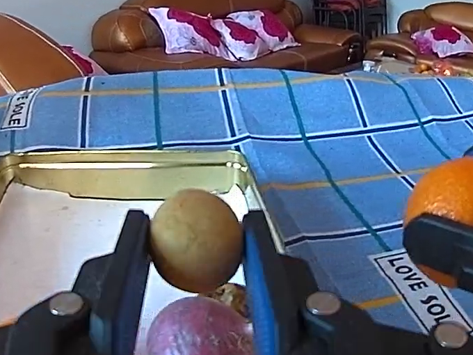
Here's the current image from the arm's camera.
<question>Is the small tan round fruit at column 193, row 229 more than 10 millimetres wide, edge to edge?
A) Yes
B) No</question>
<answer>A</answer>
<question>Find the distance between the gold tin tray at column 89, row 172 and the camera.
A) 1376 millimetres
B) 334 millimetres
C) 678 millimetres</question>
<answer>B</answer>
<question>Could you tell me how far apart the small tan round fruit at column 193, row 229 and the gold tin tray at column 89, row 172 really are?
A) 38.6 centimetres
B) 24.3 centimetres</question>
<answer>B</answer>
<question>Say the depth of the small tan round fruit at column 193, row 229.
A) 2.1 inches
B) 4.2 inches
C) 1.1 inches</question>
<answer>B</answer>
